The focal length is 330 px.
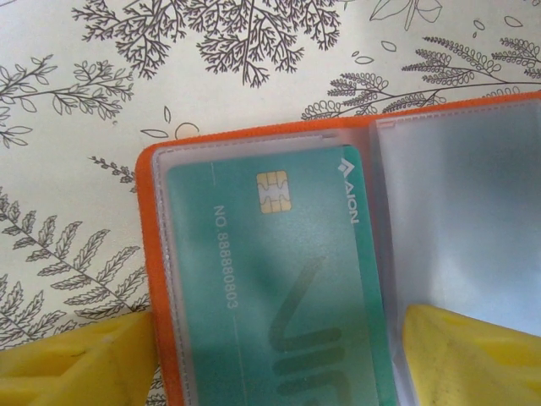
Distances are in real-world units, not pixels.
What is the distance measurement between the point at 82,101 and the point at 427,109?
107 mm

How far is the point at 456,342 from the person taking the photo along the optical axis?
0.224 ft

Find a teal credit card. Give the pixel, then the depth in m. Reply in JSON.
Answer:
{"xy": [287, 279], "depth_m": 0.088}

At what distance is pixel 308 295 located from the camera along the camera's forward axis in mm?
89

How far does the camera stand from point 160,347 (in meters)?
0.091

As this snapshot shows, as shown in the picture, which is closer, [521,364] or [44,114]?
[521,364]

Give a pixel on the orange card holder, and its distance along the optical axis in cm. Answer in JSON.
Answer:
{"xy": [153, 255], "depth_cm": 9.2}

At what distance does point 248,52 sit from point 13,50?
68 millimetres

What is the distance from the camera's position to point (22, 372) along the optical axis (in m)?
0.064

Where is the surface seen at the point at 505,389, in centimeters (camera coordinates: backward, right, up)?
(-5.4, 3.8, -3.0)

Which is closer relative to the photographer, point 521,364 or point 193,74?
point 521,364

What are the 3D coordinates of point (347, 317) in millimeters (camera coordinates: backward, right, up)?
(-90, 20, -31)

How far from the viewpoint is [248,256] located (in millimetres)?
88

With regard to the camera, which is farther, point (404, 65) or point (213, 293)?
point (404, 65)

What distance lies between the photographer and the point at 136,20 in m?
0.099

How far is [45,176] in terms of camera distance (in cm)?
9.4

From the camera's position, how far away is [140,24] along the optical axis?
0.326 feet

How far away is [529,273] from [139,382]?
0.113m
